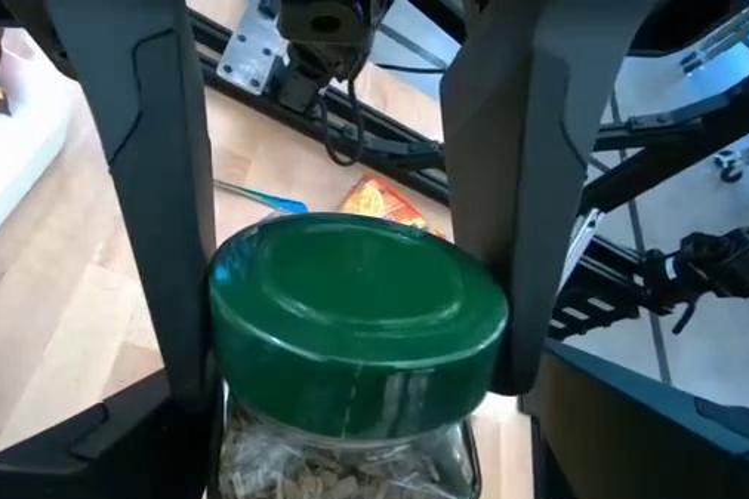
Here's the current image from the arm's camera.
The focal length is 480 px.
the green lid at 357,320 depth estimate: 6.2 cm.
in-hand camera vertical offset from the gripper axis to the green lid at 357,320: 2.8 cm up.
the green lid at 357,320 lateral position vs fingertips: 0.7 cm to the left.
